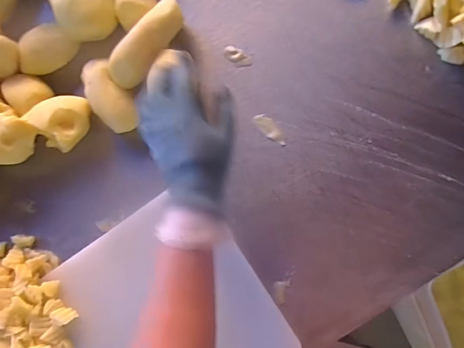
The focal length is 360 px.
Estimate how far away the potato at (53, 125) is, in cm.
46.6
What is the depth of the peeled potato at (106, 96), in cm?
46.0
